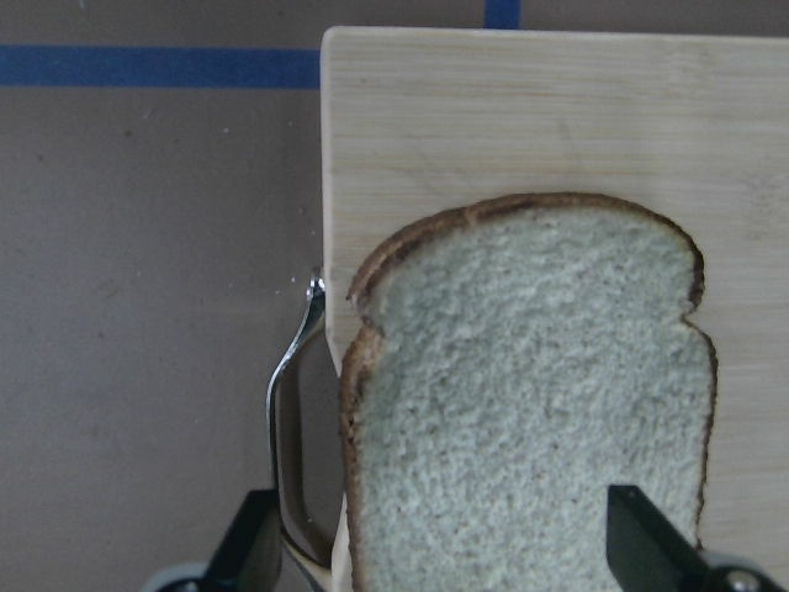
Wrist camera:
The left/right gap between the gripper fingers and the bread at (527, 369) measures 2.3 cm to the right.
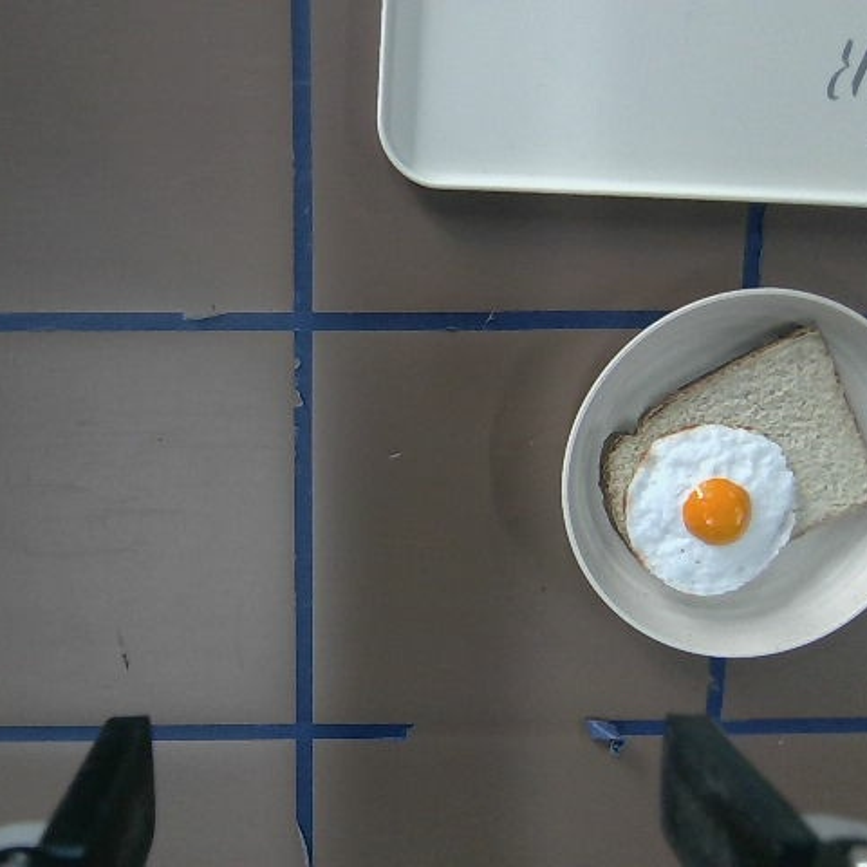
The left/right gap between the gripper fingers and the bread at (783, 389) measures 22.1 cm to the right.
